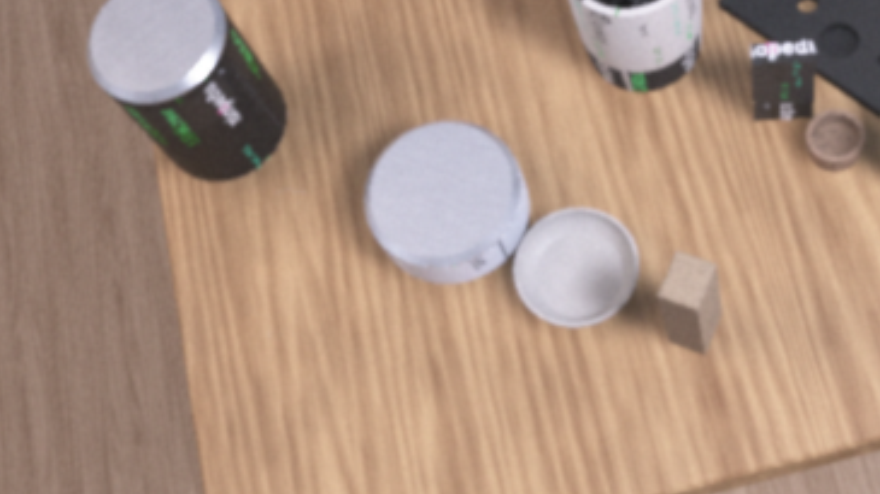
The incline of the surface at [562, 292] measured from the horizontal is 0 deg.
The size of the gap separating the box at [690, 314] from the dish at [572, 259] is 0.025m.
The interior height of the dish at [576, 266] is 0.012m.
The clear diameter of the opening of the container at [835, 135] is 0.025m.
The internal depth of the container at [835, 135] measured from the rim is 0.011m.
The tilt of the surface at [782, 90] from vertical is 0 deg.
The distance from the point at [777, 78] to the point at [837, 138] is 0.058m.
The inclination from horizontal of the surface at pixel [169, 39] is 0 deg.
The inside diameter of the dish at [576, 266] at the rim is 0.063m.
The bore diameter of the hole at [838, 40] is 0.022m.
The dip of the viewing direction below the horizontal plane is 66 deg.
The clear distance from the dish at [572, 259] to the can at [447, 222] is 0.004m.
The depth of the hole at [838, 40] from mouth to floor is 0.007m.
